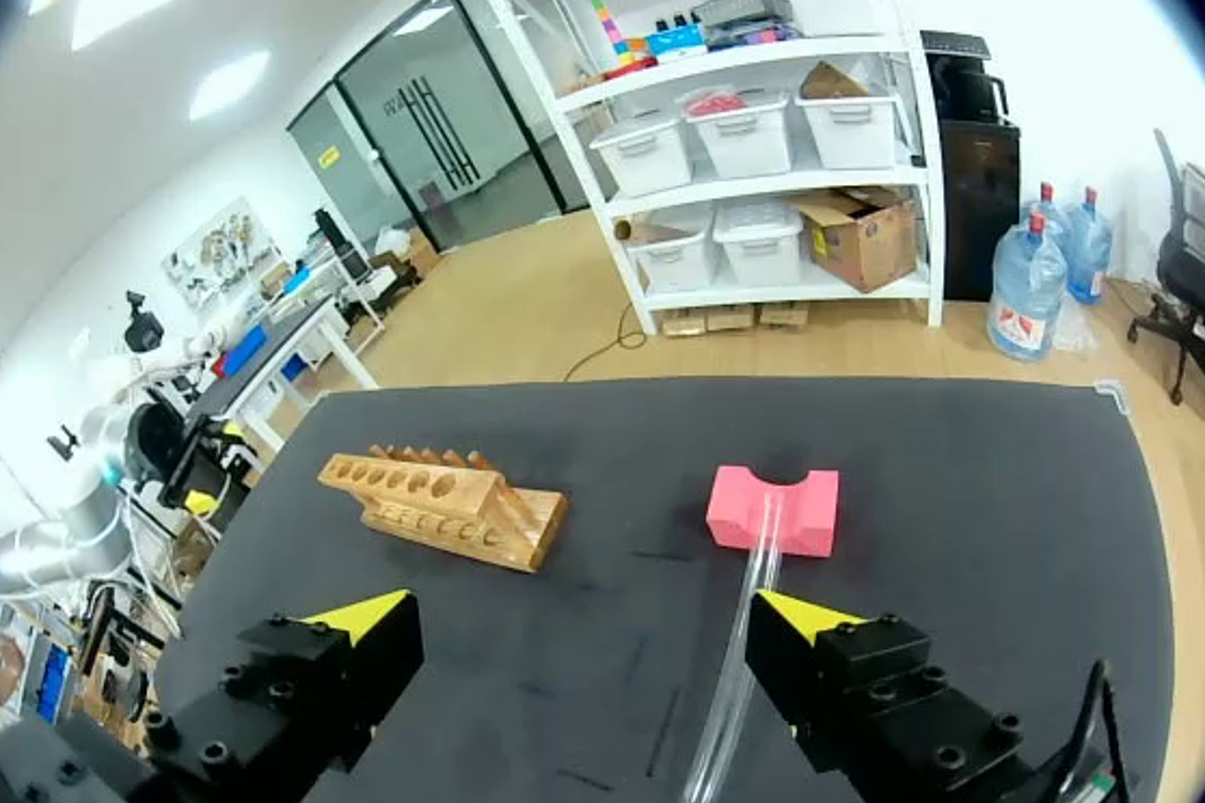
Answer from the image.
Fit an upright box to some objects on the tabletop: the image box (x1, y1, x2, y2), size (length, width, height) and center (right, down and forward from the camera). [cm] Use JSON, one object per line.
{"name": "pink foam block", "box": [706, 466, 840, 557], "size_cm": [7.9, 4.3, 4.1], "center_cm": [11.1, 7.1, 27.2]}

